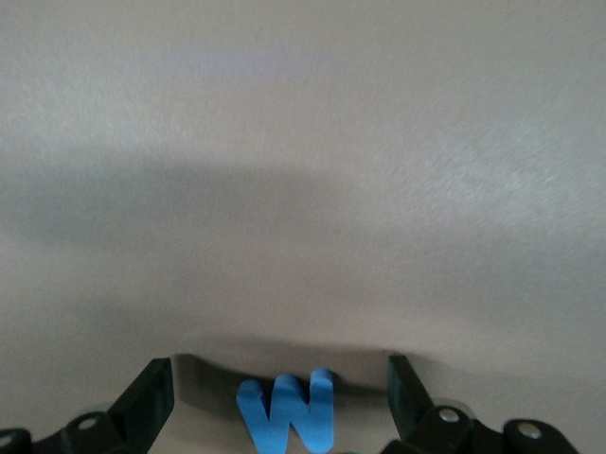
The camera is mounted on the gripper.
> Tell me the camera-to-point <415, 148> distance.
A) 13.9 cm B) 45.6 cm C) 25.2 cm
A
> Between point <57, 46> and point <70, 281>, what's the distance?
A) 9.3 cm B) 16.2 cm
A
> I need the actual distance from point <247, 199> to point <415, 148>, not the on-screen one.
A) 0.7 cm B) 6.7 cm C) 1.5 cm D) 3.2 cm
B
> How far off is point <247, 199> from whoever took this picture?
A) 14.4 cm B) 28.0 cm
A
